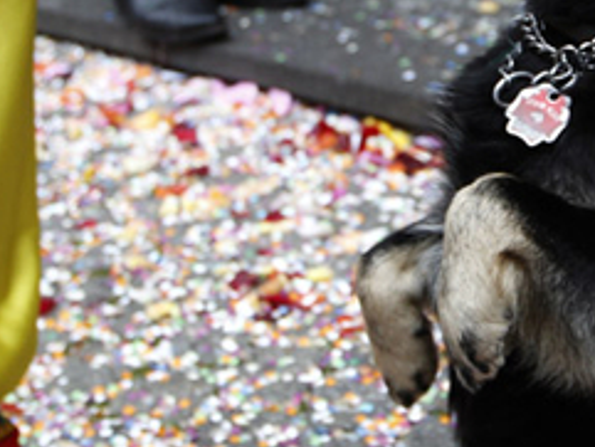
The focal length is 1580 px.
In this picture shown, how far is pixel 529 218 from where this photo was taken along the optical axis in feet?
4.89

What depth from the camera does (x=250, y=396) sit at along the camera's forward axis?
2.51 metres

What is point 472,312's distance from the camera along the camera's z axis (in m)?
1.54

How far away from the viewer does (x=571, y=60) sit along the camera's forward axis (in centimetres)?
162

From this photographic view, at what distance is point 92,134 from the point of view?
11.8 feet

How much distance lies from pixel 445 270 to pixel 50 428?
1.06 meters

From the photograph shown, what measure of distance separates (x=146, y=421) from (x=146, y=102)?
1.44 metres

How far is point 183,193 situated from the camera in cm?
326

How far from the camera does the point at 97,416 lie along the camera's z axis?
2477 millimetres

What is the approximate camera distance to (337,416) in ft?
8.02

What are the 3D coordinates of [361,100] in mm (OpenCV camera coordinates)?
(143, -275, 3503)

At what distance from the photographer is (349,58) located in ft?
11.9

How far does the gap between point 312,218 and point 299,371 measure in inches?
23.1

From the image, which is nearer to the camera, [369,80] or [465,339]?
[465,339]

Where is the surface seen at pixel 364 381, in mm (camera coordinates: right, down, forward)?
(107, 252, 2535)

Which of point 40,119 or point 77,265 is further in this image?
point 40,119

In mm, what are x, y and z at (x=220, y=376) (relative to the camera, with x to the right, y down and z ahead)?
(-123, 246, 2567)

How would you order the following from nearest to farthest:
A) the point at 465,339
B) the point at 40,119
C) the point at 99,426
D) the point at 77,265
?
the point at 465,339
the point at 99,426
the point at 77,265
the point at 40,119

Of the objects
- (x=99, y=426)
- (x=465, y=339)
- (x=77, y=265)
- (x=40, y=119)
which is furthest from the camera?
(x=40, y=119)

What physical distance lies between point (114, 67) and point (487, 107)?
238 cm

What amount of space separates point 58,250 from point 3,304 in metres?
1.06

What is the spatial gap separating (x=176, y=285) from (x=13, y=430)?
0.80m

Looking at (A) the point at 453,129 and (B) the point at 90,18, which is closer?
(A) the point at 453,129
